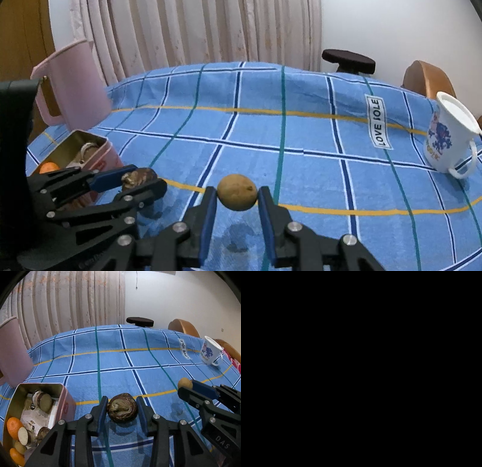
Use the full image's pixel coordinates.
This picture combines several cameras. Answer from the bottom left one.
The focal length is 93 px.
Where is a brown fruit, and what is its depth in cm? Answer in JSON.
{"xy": [122, 407], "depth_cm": 9.8}
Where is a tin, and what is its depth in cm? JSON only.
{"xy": [64, 390], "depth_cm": 11.1}
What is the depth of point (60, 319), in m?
0.757
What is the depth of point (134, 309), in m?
1.957
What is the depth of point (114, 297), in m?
1.419
